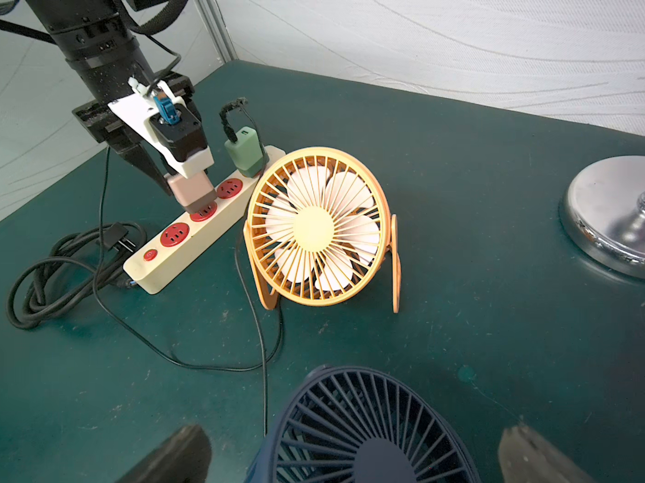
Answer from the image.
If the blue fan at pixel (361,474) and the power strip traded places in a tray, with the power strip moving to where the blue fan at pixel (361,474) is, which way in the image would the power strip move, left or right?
right

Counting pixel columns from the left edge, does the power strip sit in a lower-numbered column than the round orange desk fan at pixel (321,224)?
yes

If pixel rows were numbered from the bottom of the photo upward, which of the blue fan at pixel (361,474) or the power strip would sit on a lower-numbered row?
the blue fan

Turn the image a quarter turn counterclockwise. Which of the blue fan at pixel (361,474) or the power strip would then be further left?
the power strip

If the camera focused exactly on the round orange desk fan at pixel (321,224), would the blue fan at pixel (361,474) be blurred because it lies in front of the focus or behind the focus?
in front of the focus

